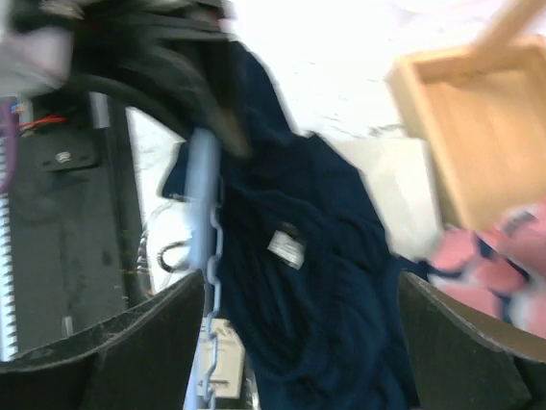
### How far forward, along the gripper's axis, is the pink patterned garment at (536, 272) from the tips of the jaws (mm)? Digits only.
67

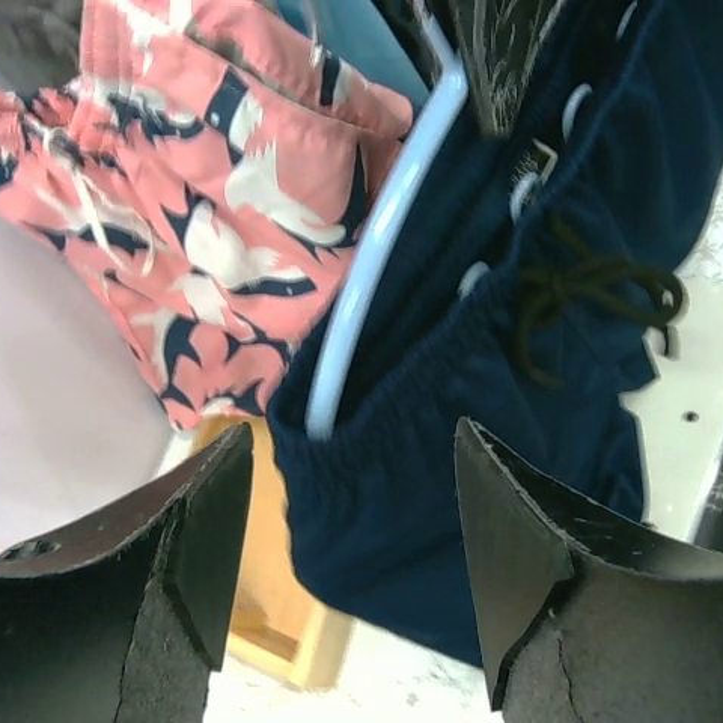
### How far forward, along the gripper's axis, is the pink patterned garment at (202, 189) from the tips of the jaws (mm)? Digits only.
228

